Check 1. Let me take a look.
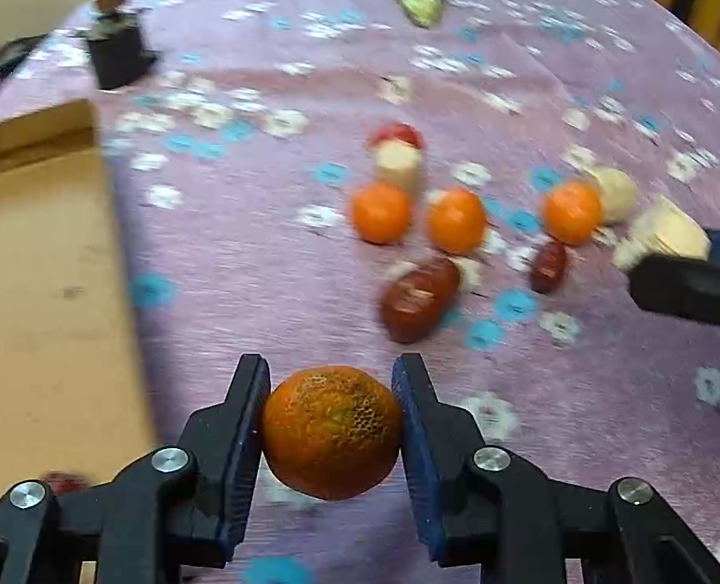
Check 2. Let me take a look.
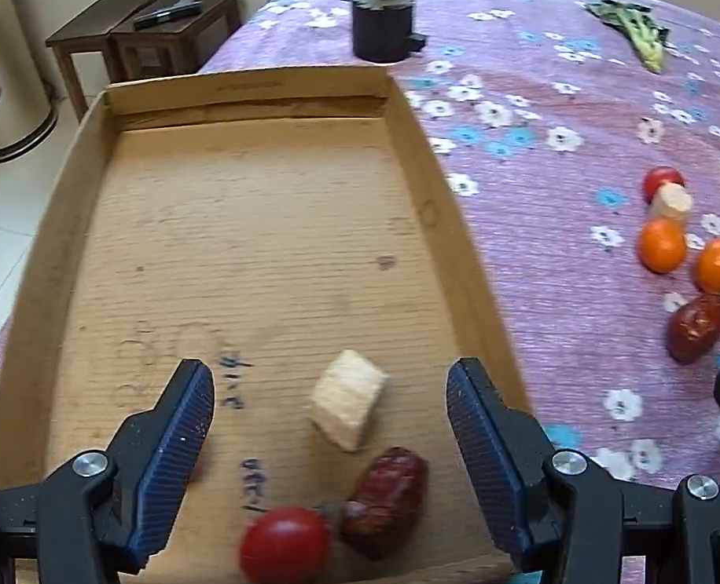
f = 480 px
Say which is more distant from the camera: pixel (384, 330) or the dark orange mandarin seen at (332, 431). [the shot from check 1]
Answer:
pixel (384, 330)
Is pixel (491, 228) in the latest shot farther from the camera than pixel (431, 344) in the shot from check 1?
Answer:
yes
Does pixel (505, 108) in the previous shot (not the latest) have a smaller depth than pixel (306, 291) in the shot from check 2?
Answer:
no
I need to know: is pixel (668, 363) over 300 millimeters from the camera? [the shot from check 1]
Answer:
no
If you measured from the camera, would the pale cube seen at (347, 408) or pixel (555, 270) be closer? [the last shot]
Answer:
the pale cube seen at (347, 408)
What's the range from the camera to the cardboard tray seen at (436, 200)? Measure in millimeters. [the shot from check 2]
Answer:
256 millimeters
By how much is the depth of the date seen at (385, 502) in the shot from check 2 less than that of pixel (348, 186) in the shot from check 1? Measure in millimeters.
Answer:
128 millimeters
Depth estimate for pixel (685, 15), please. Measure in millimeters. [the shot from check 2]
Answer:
562 millimeters
